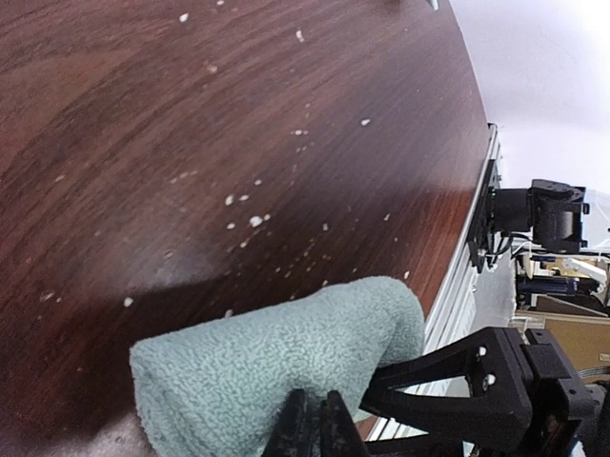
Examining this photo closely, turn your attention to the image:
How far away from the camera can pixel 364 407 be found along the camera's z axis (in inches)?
4.95

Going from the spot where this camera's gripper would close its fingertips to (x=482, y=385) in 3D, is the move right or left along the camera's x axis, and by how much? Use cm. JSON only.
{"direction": "right", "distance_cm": 7.1}

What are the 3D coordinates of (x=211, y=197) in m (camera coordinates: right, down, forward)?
(-0.039, -0.015, 0.117)

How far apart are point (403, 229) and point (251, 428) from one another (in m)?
0.185

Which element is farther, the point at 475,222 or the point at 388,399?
the point at 475,222

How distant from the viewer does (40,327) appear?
0.071 metres

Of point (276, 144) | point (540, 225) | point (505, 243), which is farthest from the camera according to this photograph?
point (505, 243)

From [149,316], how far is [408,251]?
0.623ft

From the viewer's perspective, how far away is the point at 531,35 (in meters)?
0.355

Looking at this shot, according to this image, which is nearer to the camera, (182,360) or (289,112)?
(182,360)

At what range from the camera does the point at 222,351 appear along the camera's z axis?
82 millimetres

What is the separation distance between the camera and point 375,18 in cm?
20.1

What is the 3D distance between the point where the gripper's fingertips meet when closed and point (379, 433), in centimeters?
17.6

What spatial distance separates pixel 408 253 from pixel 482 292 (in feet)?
0.889

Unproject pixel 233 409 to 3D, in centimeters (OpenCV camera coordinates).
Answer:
(-2.1, 4.6, 7.6)

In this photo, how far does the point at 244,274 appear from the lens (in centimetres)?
12.9

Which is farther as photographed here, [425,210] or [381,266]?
[425,210]

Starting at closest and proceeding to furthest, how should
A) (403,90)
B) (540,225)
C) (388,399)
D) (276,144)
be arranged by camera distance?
(388,399) → (276,144) → (403,90) → (540,225)

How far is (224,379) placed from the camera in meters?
0.078

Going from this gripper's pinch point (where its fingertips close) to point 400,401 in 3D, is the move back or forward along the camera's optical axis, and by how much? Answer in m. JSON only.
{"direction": "forward", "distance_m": 0.022}

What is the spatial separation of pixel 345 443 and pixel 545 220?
0.402m

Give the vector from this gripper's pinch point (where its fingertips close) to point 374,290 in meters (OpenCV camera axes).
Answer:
(0.023, -0.032, 0.033)

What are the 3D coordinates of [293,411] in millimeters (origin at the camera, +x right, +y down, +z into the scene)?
(-5, 46, 77)

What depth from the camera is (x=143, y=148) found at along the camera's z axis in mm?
96

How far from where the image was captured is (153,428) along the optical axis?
0.086m

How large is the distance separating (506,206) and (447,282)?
168 millimetres

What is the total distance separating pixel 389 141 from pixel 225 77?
0.131m
